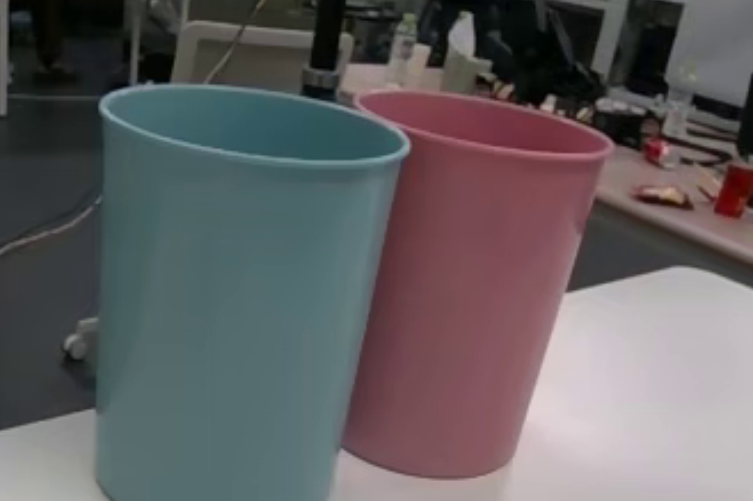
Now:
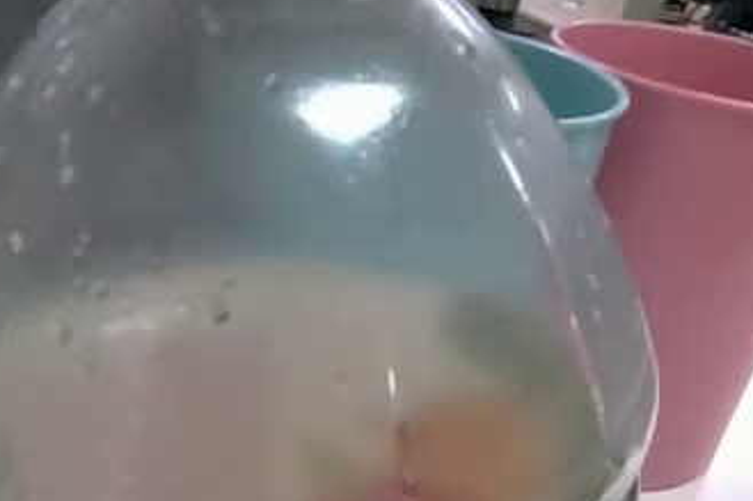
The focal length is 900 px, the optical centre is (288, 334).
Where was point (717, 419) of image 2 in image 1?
[513, 411]
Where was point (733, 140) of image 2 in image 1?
[495, 177]
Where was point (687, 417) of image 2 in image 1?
[488, 410]
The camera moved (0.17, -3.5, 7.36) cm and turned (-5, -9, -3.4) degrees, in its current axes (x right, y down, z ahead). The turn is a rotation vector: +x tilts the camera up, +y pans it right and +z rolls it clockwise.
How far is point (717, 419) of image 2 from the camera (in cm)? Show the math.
Same point in image 1: (513, 411)
Lens distortion: small
With the camera's turn undone = (513, 411) rotated by (5, 9, 3.4) degrees = (666, 352)
Disparity in y = 352 - 419 = -67 px
Pixels from centre = 352 - 334 = 18 px
Depth = (focal length · move down - pixels from centre · move ahead) / disparity = (900 · (-3.5) - 18 · 7.36) / (-67) = (-3150 - 132.48) / (-67) = -3282.48 / (-67) = 49.0 cm
